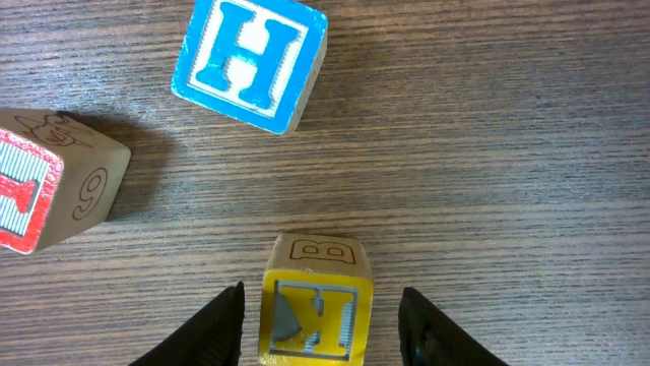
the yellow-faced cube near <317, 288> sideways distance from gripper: Left by 0.1 centimetres.
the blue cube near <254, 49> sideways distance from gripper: Left by 1.7 centimetres.
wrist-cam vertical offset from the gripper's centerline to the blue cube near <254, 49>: Up by 6.7 centimetres.
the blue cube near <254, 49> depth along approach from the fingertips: 1.5 centimetres.
